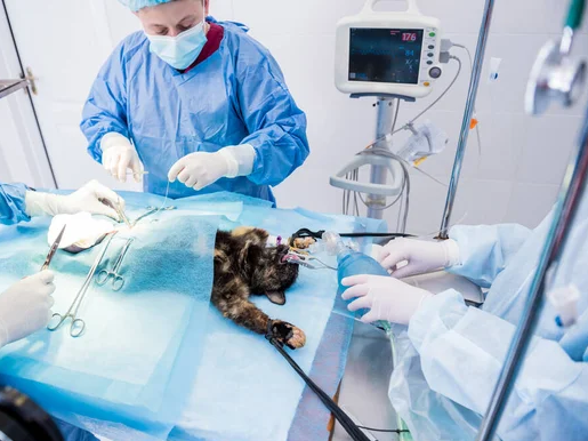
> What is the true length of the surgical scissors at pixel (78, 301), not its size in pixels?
About 8.4 in.
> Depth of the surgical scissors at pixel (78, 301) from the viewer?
About 42.0 in.
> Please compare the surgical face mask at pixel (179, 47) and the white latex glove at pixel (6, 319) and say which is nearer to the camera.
The white latex glove.
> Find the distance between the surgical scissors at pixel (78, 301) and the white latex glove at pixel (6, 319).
About 6.0 in.
